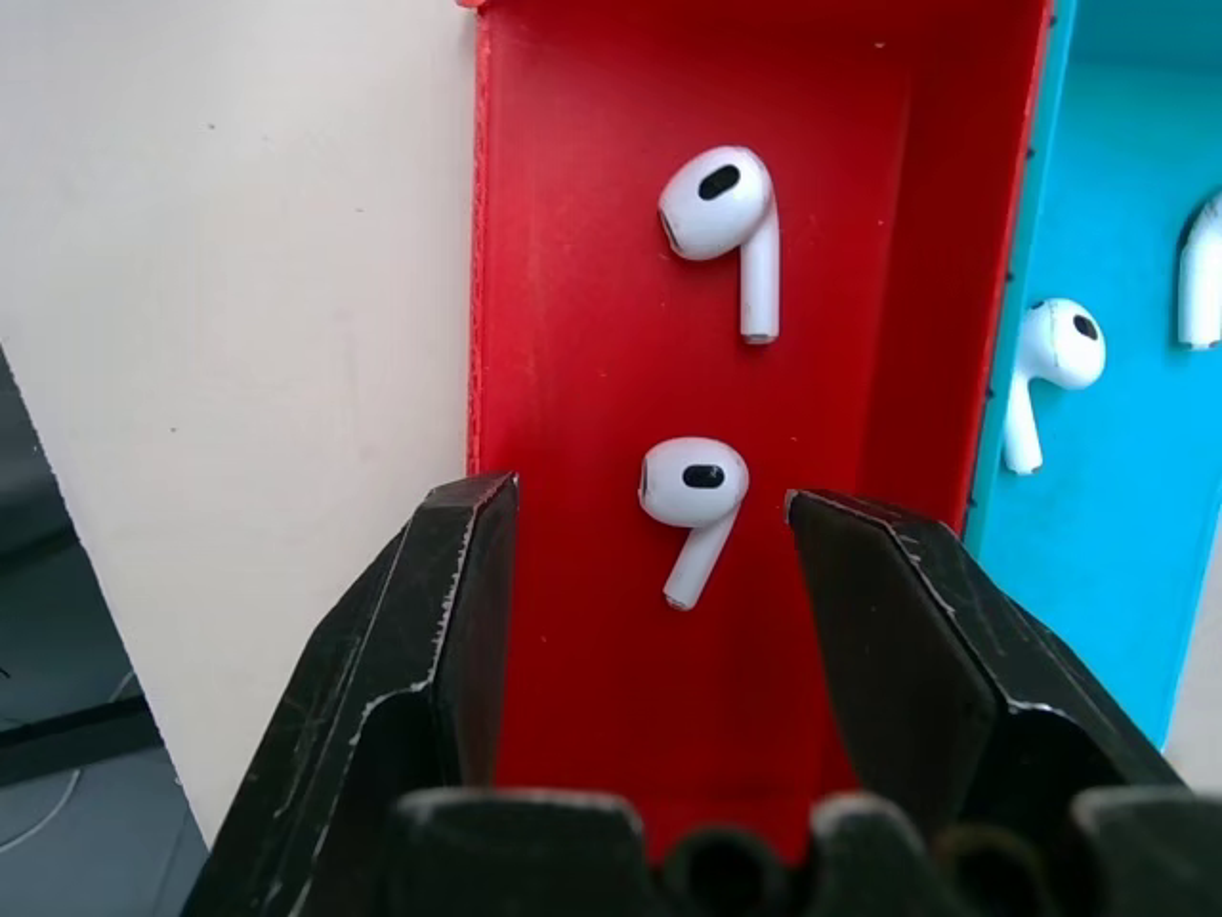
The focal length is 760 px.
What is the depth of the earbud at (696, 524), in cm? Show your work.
Actual size ~ 1.7 cm
Edge pixels: (640, 502), (729, 537)
Apparent size = sqrt((729 - 640)**2 + (537 - 502)**2) = 96 px
Distance from the camera = focal length * actual size / apparent size = 760 * 1.7 / 96 = 13.5 cm
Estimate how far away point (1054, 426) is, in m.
0.14
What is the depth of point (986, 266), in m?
0.10
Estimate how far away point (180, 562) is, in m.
0.13
